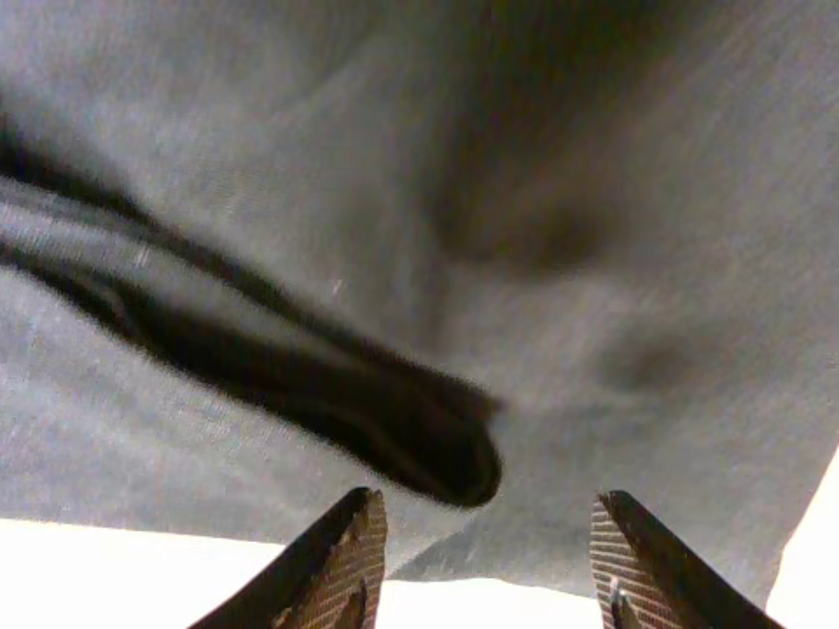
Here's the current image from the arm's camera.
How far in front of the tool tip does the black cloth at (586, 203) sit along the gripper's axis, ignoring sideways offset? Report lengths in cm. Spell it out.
Four centimetres.
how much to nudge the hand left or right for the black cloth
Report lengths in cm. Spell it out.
Right by two centimetres.
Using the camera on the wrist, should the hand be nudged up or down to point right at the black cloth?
Up.
